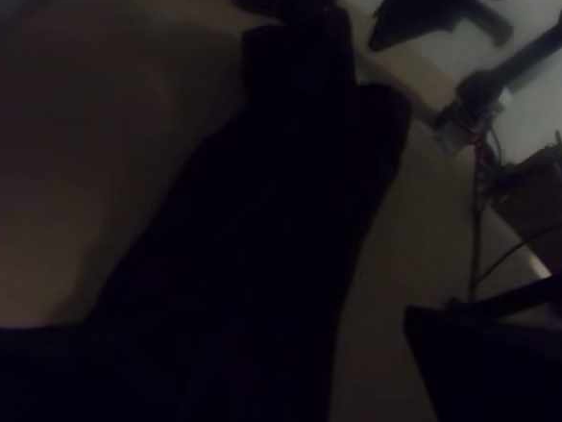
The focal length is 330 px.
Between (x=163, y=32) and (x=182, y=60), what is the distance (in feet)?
0.23

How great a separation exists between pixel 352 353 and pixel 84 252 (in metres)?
0.26

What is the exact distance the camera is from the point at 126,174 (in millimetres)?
292

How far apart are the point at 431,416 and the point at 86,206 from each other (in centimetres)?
41.5

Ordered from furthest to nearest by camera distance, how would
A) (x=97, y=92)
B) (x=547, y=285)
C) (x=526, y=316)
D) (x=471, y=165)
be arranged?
(x=471, y=165) > (x=526, y=316) > (x=97, y=92) > (x=547, y=285)

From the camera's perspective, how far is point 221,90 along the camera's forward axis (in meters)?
0.38

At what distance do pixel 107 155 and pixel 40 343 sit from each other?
184mm

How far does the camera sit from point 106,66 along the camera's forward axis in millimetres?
336

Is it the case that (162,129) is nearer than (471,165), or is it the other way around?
(162,129)

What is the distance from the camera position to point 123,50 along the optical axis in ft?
1.17

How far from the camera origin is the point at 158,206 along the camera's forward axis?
0.29 metres

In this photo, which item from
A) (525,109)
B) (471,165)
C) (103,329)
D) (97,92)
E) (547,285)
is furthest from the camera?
(525,109)

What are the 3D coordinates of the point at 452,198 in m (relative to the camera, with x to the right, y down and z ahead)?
(0.269, -0.023, 0.471)

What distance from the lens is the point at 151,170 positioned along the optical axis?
304 mm

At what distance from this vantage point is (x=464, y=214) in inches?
18.30

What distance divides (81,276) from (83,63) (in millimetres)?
262

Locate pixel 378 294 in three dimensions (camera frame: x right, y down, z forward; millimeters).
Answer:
(105, 90, 339)

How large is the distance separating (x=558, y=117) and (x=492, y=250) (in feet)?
2.49

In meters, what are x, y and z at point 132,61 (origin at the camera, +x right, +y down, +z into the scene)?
(-0.187, -0.187, 0.354)

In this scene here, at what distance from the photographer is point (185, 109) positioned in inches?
13.86

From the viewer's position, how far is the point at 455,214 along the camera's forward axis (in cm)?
45.6

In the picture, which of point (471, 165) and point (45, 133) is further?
point (471, 165)
